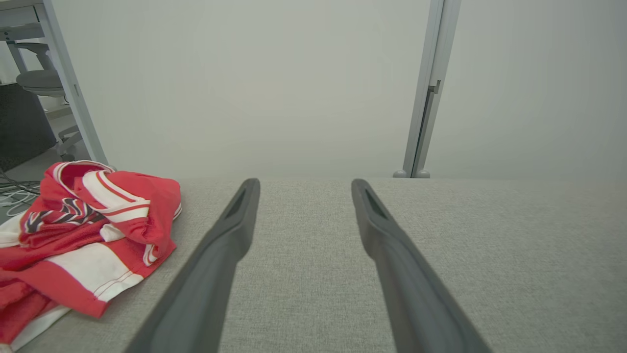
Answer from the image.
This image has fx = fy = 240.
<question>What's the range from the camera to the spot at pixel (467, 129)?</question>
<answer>approximately 0.658 m</answer>
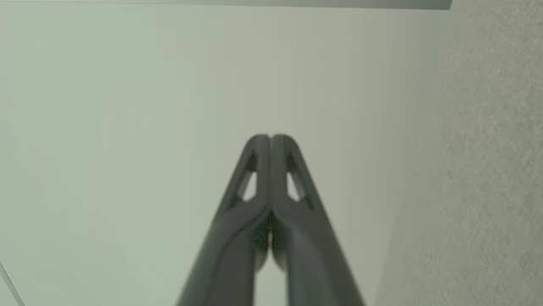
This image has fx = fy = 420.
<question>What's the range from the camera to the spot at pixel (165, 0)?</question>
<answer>approximately 0.647 m</answer>
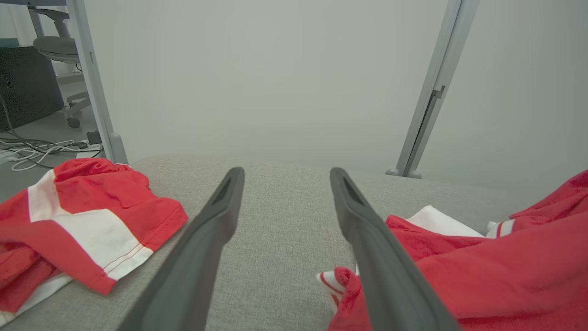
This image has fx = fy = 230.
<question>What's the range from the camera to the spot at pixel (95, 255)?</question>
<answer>approximately 0.186 m</answer>
